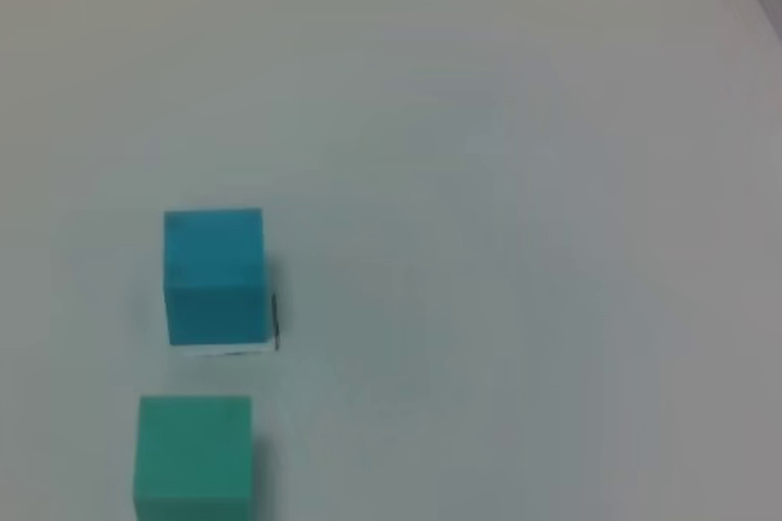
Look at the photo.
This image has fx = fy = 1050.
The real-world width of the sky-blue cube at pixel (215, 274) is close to 0.041 m.
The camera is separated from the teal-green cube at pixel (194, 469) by 0.361 m.
